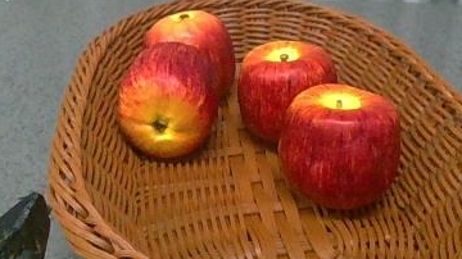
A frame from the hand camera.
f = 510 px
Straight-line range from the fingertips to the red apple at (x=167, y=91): 21 cm.
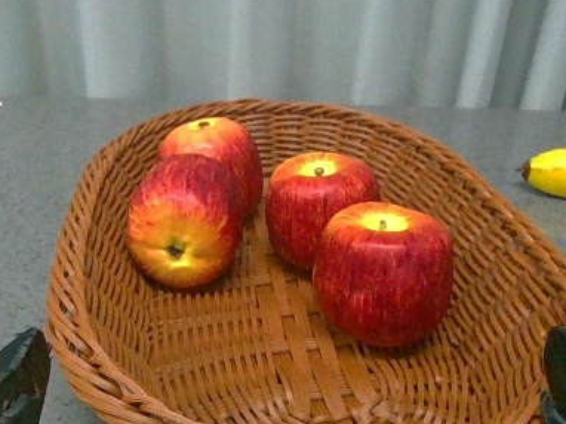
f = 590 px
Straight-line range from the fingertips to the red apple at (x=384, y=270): 18 cm.
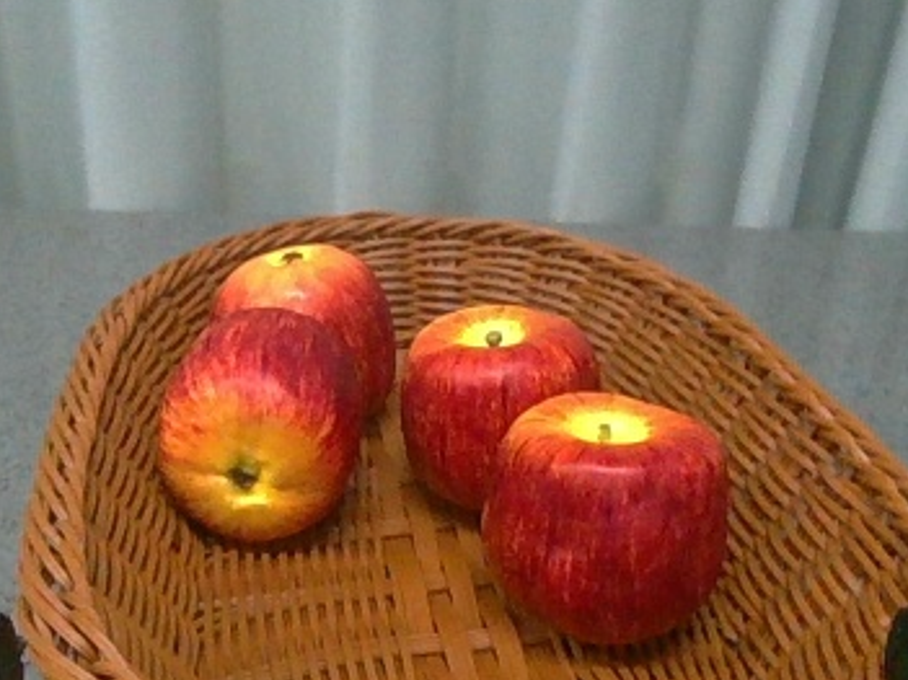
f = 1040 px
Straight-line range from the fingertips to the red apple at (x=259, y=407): 21 cm.
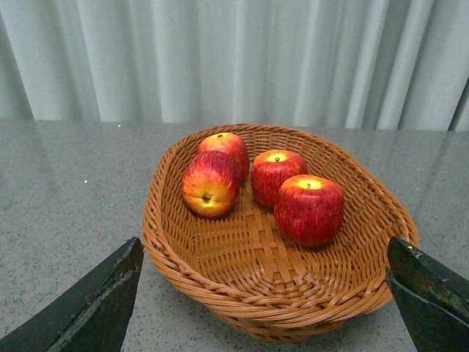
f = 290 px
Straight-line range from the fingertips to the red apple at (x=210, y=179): 21 cm.
